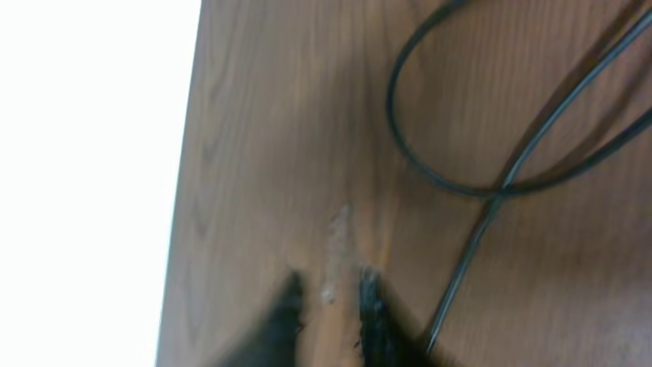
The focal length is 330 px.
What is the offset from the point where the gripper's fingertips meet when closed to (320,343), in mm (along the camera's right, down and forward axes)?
(-2, 94, 169)

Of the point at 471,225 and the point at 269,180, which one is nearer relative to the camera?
the point at 471,225

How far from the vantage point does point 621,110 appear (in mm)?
145

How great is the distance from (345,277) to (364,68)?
0.513 ft

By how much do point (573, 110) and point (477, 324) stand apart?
12.1 centimetres

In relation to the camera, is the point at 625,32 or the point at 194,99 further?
the point at 194,99

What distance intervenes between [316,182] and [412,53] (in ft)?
0.397

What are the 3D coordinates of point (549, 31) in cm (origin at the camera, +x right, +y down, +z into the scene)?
(11.4, -7.6, 16.5)

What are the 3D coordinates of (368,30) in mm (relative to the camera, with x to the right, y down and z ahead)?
(33, -112, 243)

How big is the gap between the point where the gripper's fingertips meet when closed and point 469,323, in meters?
0.131

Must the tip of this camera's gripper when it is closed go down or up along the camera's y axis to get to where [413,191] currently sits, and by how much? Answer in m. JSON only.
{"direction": "up", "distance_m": 0.029}

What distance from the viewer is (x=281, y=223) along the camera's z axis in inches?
11.90

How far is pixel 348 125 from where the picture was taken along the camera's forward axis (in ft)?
0.829

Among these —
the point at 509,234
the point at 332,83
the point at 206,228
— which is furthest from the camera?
the point at 206,228

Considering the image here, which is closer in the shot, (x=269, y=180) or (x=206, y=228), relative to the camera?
(x=269, y=180)

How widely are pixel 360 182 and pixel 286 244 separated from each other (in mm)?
97

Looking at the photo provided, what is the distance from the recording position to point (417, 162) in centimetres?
21.2

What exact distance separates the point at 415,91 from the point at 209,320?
13.42 inches

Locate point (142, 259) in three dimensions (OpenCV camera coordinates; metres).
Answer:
(-0.248, 0.106, 0.450)

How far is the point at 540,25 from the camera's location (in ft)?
0.549

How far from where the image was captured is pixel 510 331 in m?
0.171

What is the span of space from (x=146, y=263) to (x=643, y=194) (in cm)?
50.7

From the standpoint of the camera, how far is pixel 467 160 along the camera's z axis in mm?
190

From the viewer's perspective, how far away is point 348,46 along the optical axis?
0.256 metres

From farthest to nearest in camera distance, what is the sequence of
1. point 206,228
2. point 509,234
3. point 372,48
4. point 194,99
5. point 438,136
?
point 194,99 > point 206,228 > point 372,48 > point 438,136 > point 509,234

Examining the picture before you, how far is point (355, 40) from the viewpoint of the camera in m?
0.251

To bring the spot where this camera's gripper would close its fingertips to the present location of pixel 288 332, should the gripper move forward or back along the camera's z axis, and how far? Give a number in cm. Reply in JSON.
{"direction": "back", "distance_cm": 3.2}
